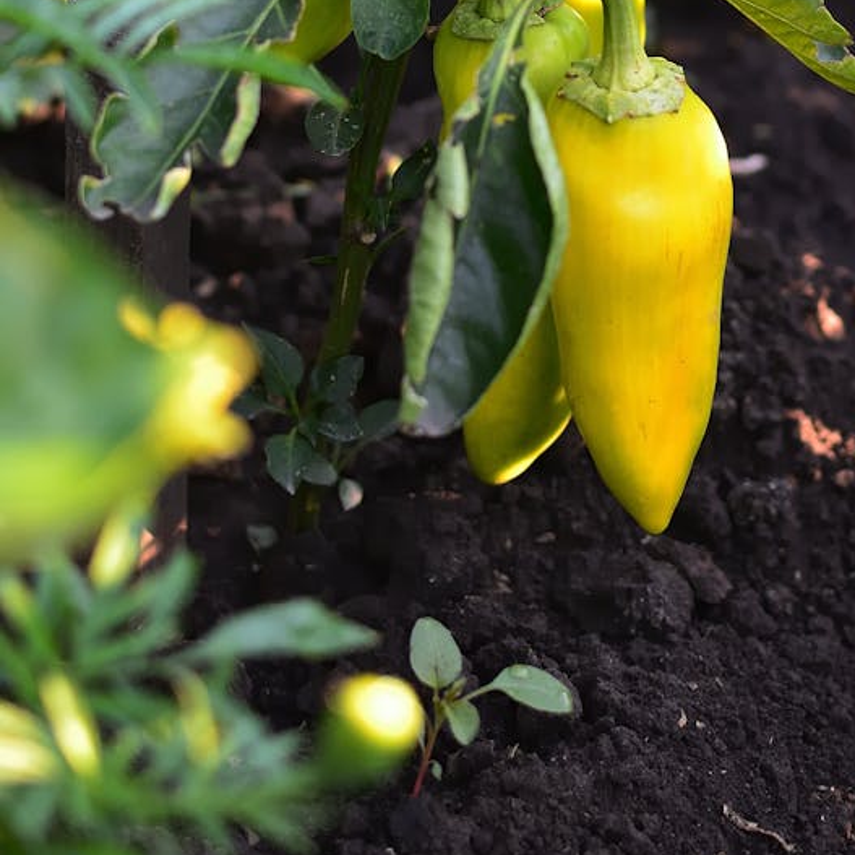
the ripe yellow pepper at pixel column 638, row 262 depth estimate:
69 cm.
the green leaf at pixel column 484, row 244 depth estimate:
64 cm.
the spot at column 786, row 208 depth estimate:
103 cm.
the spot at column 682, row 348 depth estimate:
71 cm.
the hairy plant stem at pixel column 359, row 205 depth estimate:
74 cm.
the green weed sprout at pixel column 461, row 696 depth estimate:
73 cm.
